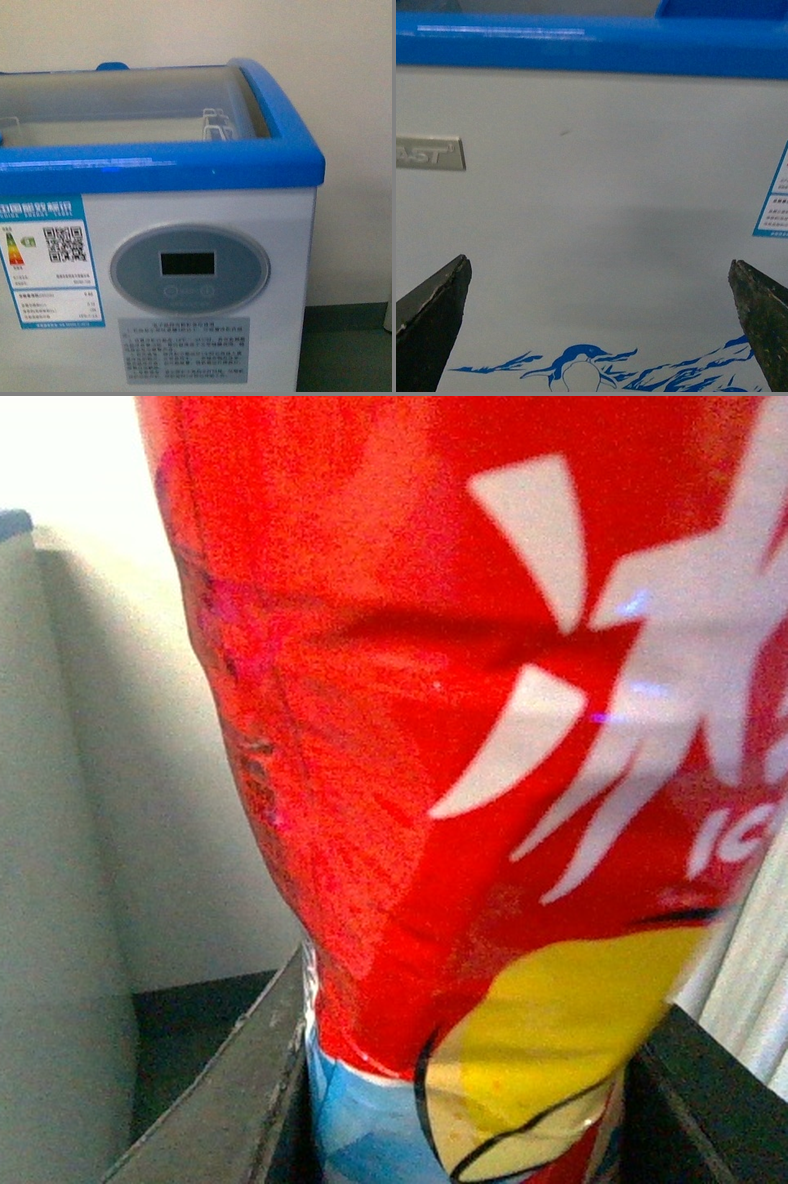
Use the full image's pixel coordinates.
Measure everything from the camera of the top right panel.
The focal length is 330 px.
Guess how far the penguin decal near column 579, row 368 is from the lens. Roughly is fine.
Roughly 0.34 m from the viewpoint.
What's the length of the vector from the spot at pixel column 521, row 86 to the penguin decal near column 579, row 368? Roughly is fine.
Roughly 0.29 m.
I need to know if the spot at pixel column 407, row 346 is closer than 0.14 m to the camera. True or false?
True
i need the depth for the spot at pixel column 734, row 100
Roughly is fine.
Approximately 0.20 m.
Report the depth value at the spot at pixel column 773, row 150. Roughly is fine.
0.21 m, roughly.
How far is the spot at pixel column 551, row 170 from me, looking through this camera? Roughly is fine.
Roughly 0.23 m from the viewpoint.
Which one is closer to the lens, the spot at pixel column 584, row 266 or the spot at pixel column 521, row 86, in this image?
The nearer one is the spot at pixel column 521, row 86.
